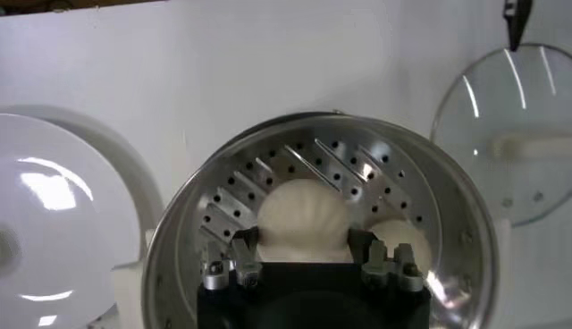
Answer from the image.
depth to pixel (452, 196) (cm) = 27.4
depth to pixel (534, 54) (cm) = 45.3
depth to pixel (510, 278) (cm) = 51.7
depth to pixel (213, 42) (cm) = 40.2
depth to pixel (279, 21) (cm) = 40.7
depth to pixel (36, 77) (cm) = 38.6
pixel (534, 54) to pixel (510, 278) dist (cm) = 37.6
